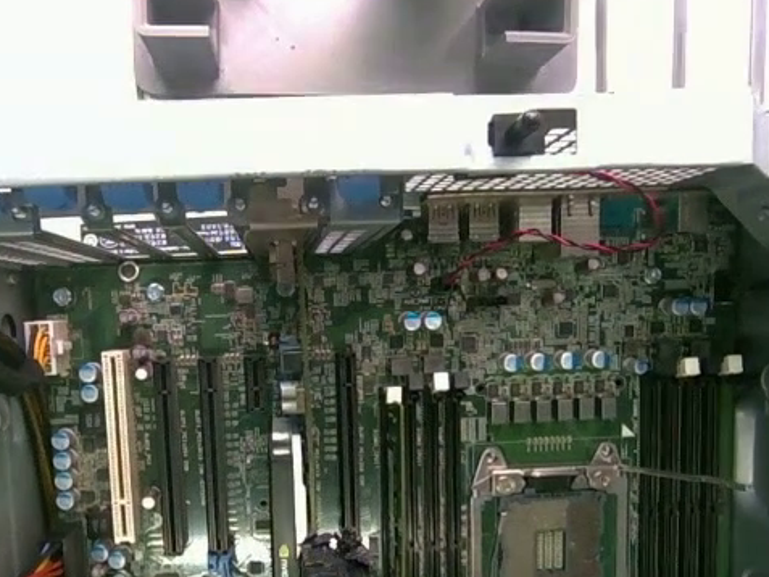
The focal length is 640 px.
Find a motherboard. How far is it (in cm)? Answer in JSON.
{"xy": [453, 426], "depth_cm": 29.3}
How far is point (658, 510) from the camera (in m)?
0.301
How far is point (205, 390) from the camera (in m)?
0.288
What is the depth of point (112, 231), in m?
0.187
